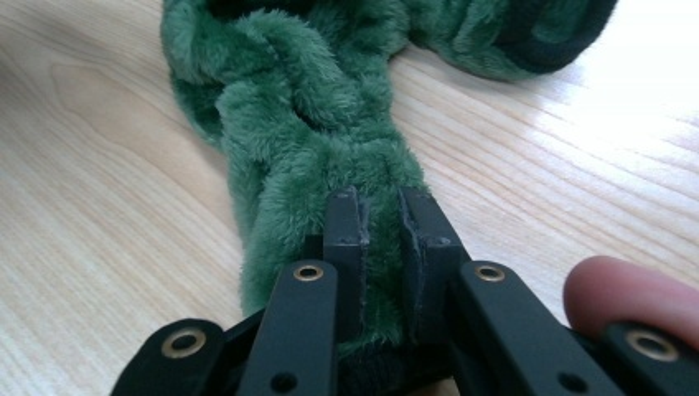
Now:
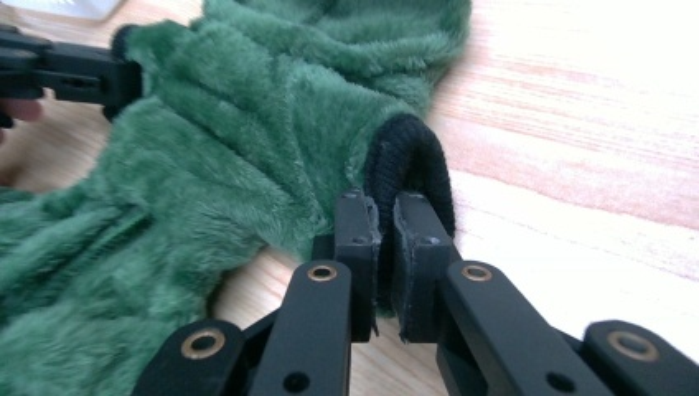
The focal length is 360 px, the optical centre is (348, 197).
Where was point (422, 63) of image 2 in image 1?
out of view
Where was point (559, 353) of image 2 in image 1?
on the gripper
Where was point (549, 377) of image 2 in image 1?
on the gripper
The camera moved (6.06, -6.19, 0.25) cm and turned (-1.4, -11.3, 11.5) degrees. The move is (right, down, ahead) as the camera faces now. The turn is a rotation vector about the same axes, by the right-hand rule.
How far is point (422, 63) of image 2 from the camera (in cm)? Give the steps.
In image 1: out of view, so can't triangulate
Depth ≈ 11.7 cm
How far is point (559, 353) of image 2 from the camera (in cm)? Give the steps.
In image 1: it moves with the camera, so can't triangulate
Depth ≈ 5.1 cm
